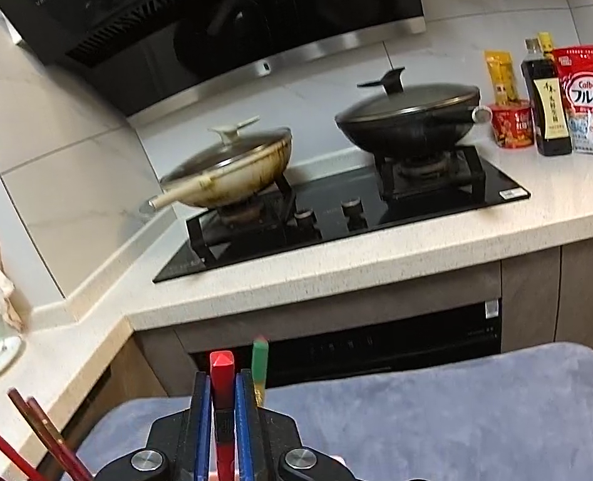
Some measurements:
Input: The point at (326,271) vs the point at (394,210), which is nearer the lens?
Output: The point at (326,271)
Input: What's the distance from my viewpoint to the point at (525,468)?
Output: Approximately 26.0 centimetres
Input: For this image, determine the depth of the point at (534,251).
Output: Approximately 53.6 centimetres
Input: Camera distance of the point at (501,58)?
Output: Approximately 87.4 centimetres
